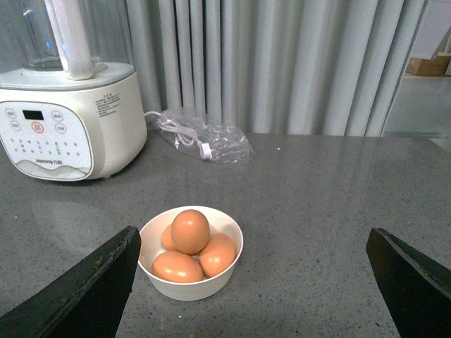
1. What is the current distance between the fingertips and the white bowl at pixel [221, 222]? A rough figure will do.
I estimate 26 cm.
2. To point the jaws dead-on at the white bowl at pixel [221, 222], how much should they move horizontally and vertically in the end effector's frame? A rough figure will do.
The gripper should go 1 cm left and 16 cm down.
